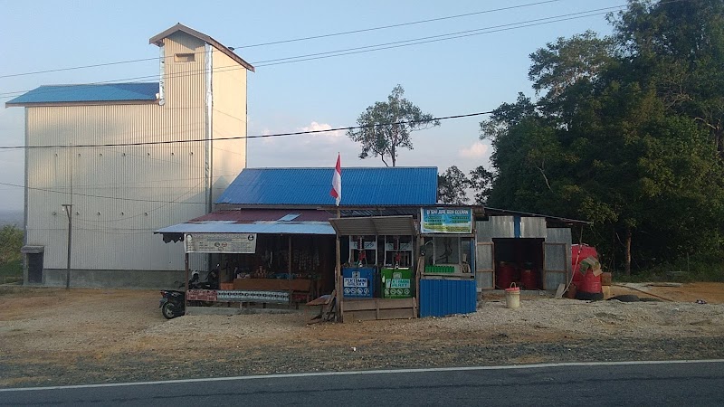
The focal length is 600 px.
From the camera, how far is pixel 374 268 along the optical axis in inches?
651

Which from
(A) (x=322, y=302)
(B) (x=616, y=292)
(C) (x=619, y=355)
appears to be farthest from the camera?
(B) (x=616, y=292)

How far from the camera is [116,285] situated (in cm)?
2694

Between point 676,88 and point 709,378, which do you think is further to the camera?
point 676,88

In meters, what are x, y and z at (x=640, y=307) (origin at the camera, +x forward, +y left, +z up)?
(15.66, -7.23, -2.69)

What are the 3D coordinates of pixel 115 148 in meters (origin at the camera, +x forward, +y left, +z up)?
(27.11, 11.09, 2.46)

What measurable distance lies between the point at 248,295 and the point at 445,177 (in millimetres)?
25814

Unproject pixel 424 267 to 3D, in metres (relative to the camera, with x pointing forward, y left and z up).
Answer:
(16.30, -1.70, -1.72)

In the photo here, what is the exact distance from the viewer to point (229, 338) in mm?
14031

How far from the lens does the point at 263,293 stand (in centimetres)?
1845

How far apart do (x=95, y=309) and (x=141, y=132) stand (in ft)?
30.8

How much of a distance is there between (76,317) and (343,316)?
9101 millimetres

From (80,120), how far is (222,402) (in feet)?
77.3

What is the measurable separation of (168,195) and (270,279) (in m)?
9.51

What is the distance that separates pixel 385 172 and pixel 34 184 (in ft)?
54.8

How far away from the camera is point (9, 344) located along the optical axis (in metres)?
14.4

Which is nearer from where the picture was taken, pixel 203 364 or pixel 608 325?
pixel 203 364

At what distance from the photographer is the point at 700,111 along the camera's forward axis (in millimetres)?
29359

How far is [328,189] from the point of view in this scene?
23.7 metres

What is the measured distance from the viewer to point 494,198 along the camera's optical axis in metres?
36.2

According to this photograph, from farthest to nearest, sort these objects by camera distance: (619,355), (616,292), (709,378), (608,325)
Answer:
(616,292), (608,325), (619,355), (709,378)

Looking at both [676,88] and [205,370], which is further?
[676,88]

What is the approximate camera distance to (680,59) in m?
30.8
